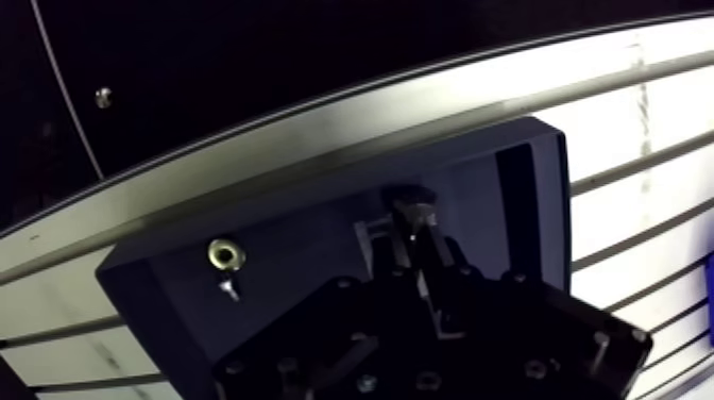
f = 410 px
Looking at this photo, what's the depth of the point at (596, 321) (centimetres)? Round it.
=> Roughly 10 centimeters from the viewpoint.
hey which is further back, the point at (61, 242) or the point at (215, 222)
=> The point at (61, 242) is further away.
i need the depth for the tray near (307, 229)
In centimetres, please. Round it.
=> It's 18 centimeters away.
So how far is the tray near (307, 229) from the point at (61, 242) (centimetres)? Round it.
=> roughly 14 centimeters
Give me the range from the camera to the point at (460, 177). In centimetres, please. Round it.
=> Roughly 17 centimeters from the viewpoint.
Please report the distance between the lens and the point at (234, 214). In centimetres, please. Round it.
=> Approximately 16 centimeters.
